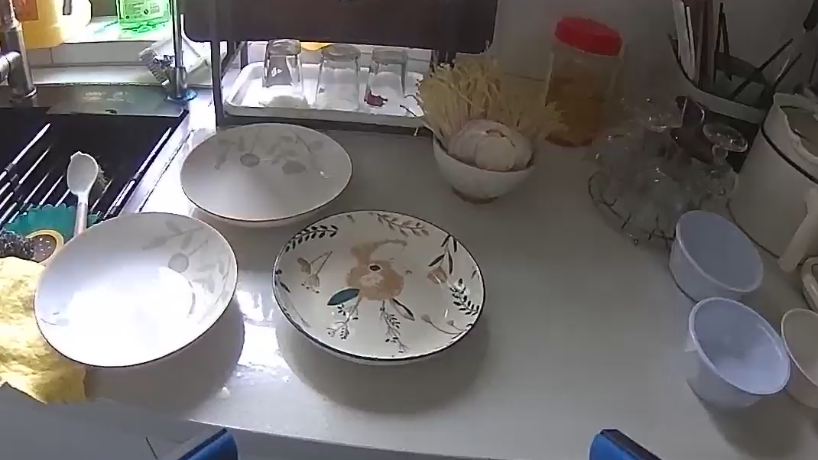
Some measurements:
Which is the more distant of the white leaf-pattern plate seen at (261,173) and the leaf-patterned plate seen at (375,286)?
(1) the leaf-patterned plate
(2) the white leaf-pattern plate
(2) the white leaf-pattern plate
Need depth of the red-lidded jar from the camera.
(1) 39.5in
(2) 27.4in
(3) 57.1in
(2) 27.4in
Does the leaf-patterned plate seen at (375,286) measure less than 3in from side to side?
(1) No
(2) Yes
(1) No
